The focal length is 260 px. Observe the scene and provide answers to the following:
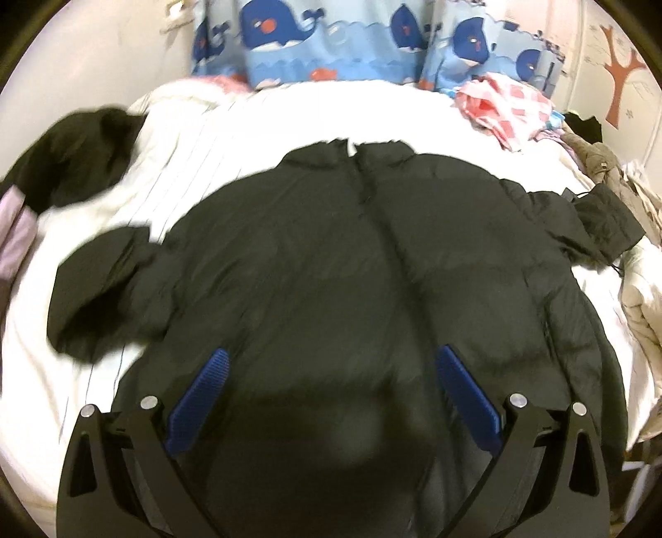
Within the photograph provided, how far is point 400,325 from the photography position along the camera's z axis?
20.5 centimetres

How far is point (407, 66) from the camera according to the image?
0.707m

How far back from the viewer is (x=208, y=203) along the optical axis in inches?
12.68

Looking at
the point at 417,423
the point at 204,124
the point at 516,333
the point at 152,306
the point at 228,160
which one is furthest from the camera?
the point at 204,124

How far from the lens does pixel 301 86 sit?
683 millimetres

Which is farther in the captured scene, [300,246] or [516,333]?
[300,246]

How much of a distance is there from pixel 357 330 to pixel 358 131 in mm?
515

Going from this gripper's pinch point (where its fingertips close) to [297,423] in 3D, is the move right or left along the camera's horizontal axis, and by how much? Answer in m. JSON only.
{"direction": "left", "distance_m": 0.022}

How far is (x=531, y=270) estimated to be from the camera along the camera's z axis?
0.228 m

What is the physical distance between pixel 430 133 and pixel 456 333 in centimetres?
54.6

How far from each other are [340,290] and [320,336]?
55 millimetres

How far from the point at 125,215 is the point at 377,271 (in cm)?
49.2

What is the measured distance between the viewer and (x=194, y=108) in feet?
1.876

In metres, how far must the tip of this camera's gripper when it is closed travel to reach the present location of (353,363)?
0.061

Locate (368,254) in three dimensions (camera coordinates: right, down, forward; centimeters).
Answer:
(4.1, -2.4, 27.3)

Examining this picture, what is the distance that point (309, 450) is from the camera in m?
0.141

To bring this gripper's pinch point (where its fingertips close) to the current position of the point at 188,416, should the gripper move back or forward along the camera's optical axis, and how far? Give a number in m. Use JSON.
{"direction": "back", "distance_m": 0.062}

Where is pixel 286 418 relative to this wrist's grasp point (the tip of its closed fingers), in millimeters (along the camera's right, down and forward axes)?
(-30, 63, 25)

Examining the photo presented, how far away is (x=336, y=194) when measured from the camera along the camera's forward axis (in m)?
0.337

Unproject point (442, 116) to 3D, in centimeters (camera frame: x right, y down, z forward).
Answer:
(31.9, -46.2, 57.4)

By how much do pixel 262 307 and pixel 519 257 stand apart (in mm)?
288

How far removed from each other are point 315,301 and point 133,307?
0.658 feet

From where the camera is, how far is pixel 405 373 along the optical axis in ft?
0.585

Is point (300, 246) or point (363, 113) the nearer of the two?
point (300, 246)

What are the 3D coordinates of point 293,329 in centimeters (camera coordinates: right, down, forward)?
(-3.0, 4.2, 20.0)

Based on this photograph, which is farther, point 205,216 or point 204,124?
point 204,124

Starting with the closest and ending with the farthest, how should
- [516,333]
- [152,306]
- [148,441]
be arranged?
[148,441] < [516,333] < [152,306]
